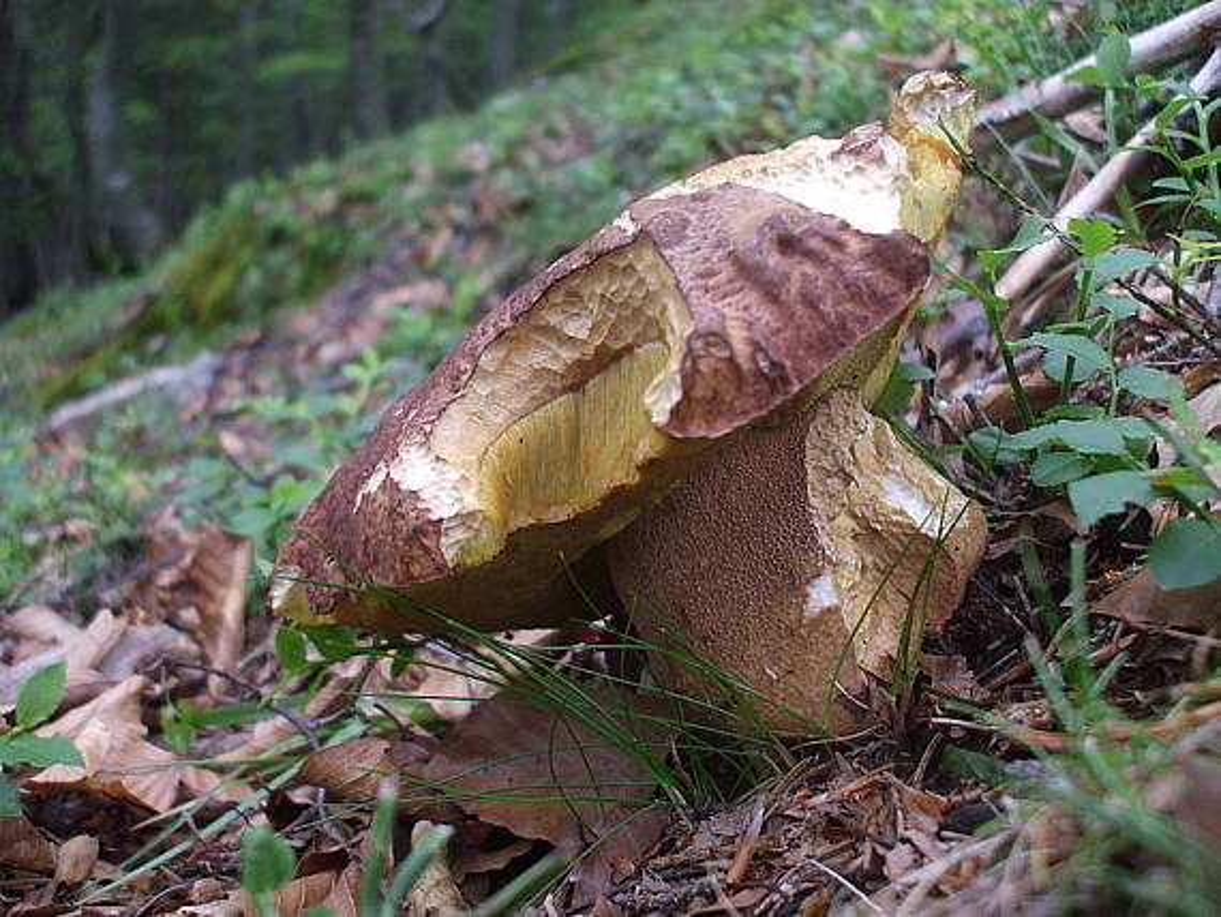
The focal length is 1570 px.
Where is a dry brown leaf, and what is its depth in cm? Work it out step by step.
Pixel: (555, 778)
Edges: (448, 735), (665, 823)
Span in pixels = sqrt((665 - 448)^2 + (823 - 735)^2) = 234 px
Physical span: about 5.8 cm
Distance = focal length * physical span / span in pixels = 1570 * 5.8 / 234 = 38.9 cm
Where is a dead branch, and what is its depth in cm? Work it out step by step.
Pixel: (138, 386)
Edges: (43, 427), (223, 361)
Span in pixels = sqrt((223 - 43)^2 + (427 - 361)^2) = 192 px
Physical span: about 13.2 cm
Distance = focal length * physical span / span in pixels = 1570 * 13.2 / 192 = 107.9 cm
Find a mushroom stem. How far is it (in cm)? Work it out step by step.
Pixel: (797, 564)
Edges: (639, 628), (969, 500)
Span in pixels = sqrt((969 - 639)^2 + (628 - 500)^2) = 354 px
Physical span: about 8.1 cm
Distance = focal length * physical span / span in pixels = 1570 * 8.1 / 354 = 35.9 cm
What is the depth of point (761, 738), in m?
0.358
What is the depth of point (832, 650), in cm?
35.1
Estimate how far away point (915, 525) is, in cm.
35.8
